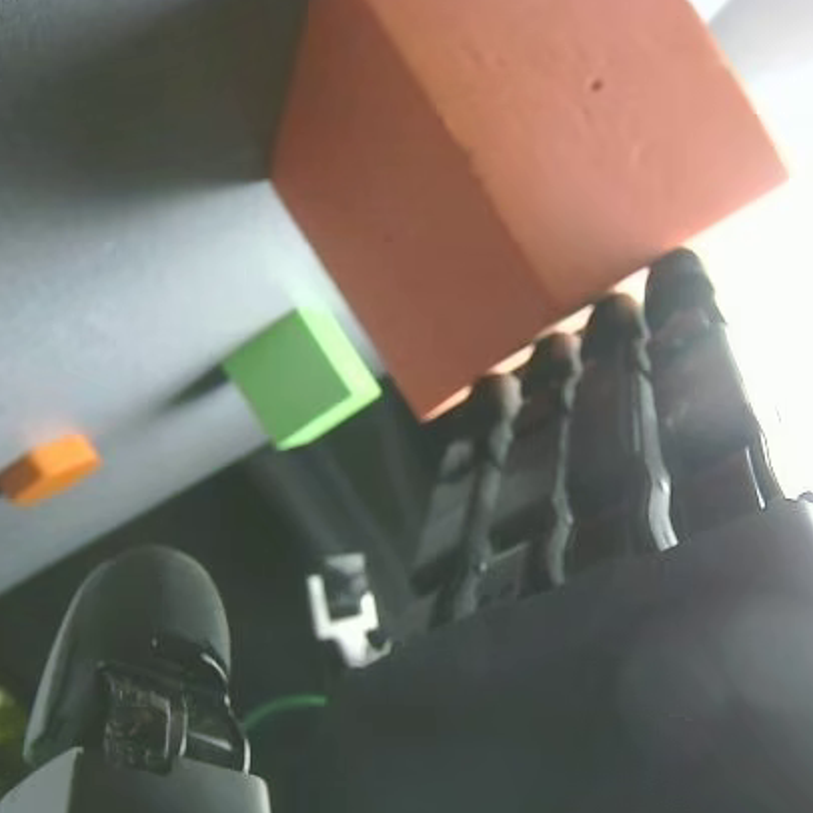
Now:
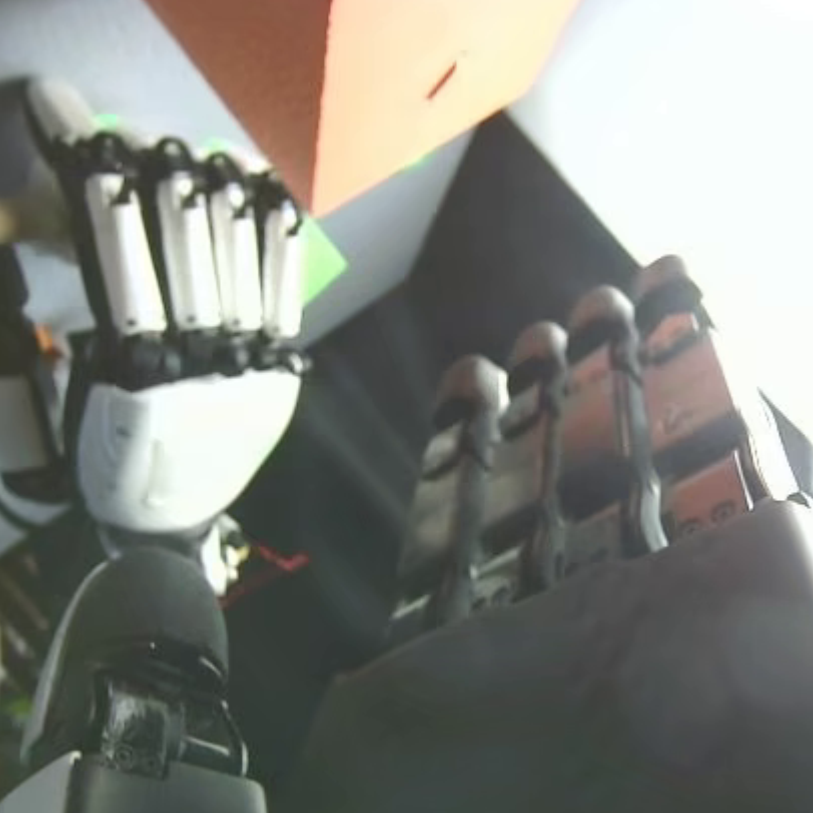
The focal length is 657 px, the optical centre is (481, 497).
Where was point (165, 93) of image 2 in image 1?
[266, 259]
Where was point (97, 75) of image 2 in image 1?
[219, 251]
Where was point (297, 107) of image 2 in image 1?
[457, 358]
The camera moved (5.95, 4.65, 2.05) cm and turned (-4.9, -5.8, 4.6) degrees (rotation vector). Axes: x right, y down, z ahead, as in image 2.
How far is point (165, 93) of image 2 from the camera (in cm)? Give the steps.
Match in image 1: (266, 259)
Lens distortion: small
With the camera's turn undone = (266, 259) rotated by (4.9, 5.8, -4.6) degrees = (311, 217)
Parallax in x = 311 - 165 = 146 px
Pixels from centre = 311 - 481 = -170 px
Depth = (focal length × move right - pixels from centre × move ahead) / parallax = (657 × 5.95 - (-170) × 2.05) / 146 = (3909.15 - (-348.5)) / 146 = 4257.65 / 146 = 29.2 cm
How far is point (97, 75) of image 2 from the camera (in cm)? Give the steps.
Match in image 1: (219, 251)
Lens distortion: small
With the camera's turn undone = (219, 251) rotated by (4.9, 5.8, -4.6) degrees = (265, 215)
Parallax in x = 265 - 97 = 168 px
Pixels from centre = 265 - 481 = -216 px
Depth = (focal length × move right - pixels from centre × move ahead) / parallax = (657 × 5.95 - (-216) × 2.05) / 168 = (3909.15 - (-442.8)) / 168 = 4351.95 / 168 = 25.9 cm
